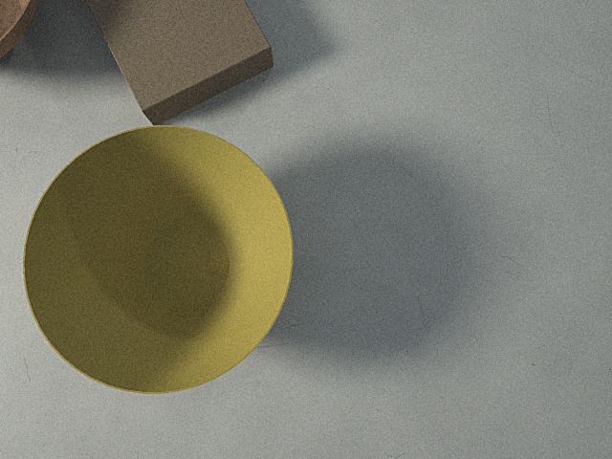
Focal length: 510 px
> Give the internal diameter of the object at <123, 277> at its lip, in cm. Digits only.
17.4
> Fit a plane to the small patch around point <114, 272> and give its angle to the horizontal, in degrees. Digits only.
51
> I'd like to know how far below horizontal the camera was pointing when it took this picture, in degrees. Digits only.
81
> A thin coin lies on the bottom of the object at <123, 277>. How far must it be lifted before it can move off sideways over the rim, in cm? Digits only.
8.2
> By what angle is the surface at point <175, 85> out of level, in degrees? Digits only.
0
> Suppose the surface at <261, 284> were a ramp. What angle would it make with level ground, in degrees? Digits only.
56
